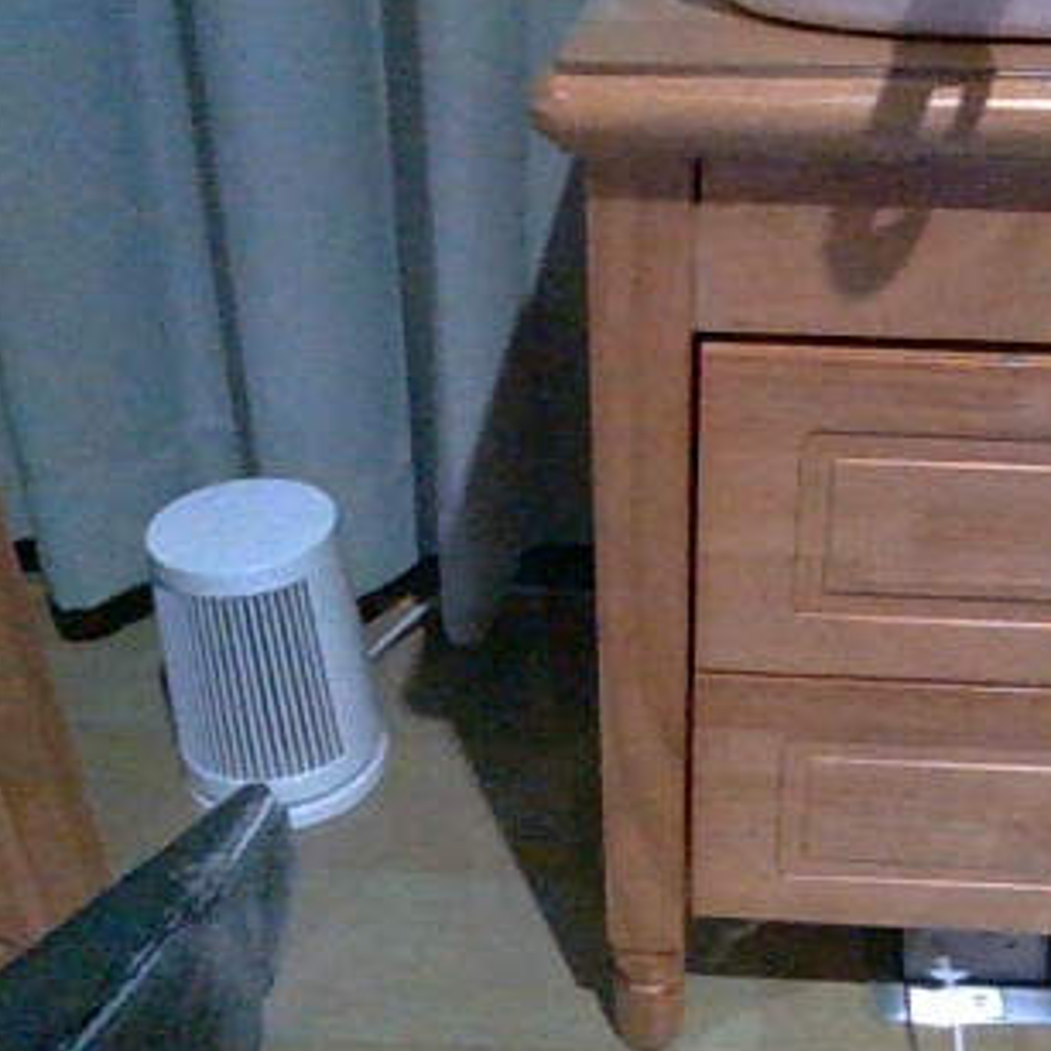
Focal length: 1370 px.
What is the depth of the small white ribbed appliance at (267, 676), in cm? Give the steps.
Actual span ≈ 21.8 cm
Opposite edges: (223, 483), (301, 823)
Span in pixels = √((301 - 223)² + (823 - 483)²) = 349 px
Distance = focal length · actual span / span in pixels = 1370 · 21.8 / 349 = 85.6 cm
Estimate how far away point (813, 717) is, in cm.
54.1
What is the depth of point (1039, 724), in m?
0.540
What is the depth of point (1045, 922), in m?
0.606
